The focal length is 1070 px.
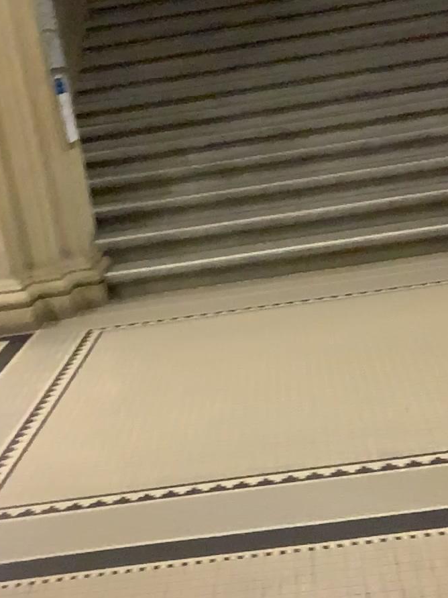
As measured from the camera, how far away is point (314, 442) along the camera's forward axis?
146 inches

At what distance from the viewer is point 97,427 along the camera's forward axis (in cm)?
418

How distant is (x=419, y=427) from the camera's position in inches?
145

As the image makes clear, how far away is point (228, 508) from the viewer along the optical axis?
3.30m
